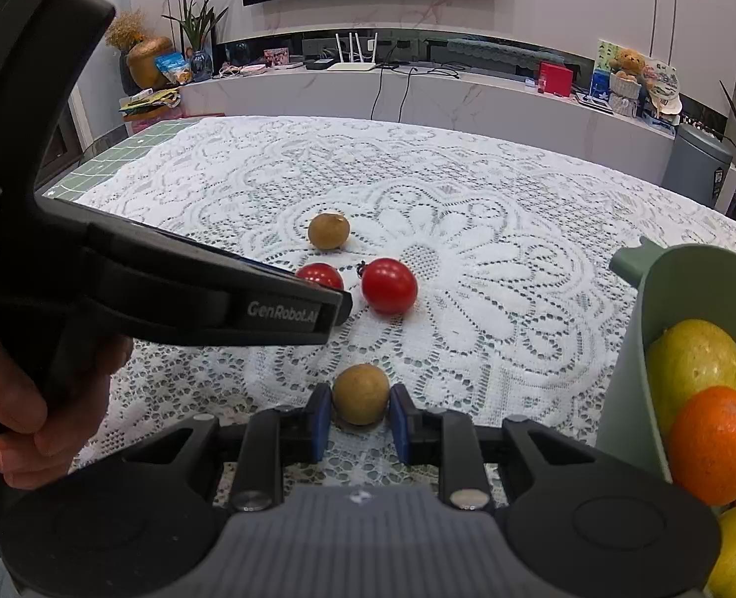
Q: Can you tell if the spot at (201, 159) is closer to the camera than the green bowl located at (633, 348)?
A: No.
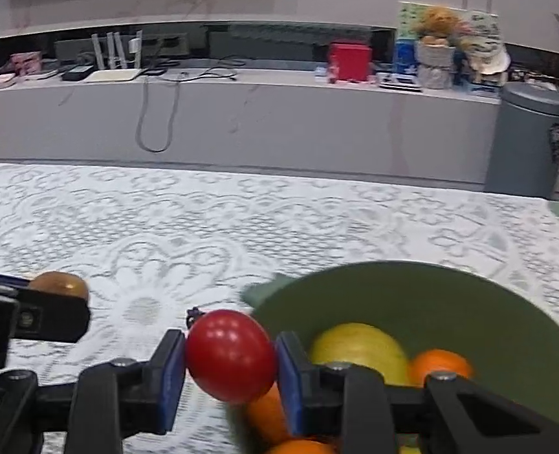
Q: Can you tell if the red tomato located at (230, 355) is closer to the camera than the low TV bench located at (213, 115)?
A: Yes.
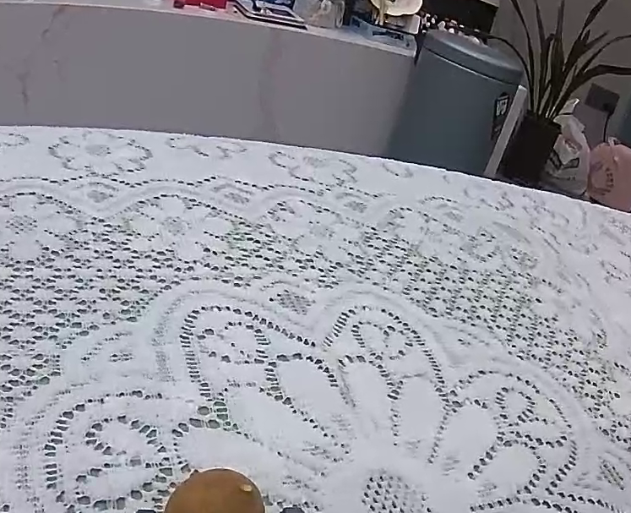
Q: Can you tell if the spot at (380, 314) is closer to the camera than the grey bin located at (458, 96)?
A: Yes.
